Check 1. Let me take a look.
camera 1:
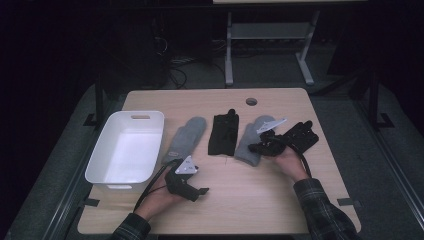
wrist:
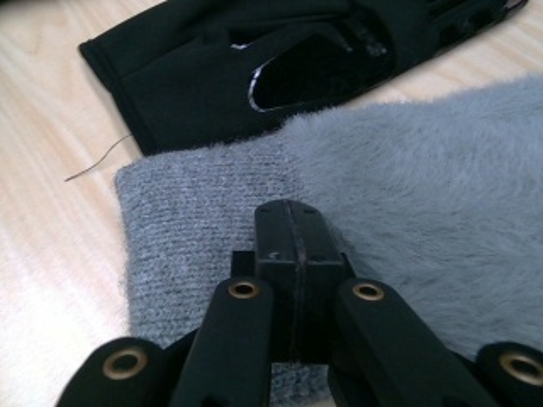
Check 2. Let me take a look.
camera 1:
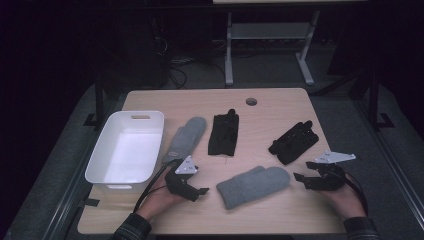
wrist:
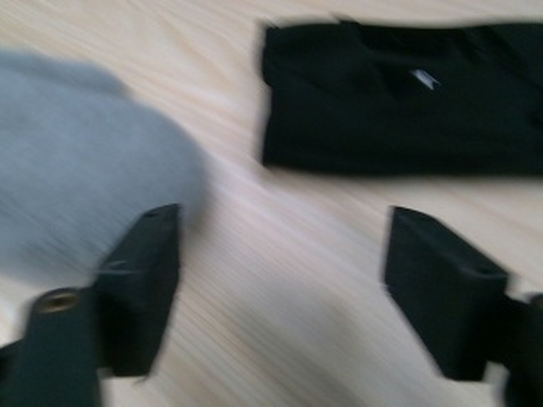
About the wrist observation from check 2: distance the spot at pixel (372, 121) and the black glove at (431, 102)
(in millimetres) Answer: 30 mm.
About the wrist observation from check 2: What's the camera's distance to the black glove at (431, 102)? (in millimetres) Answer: 157 mm.
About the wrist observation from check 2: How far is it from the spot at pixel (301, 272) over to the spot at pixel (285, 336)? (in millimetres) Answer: 24 mm.
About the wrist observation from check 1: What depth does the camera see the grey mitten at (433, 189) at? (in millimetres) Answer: 123 mm.
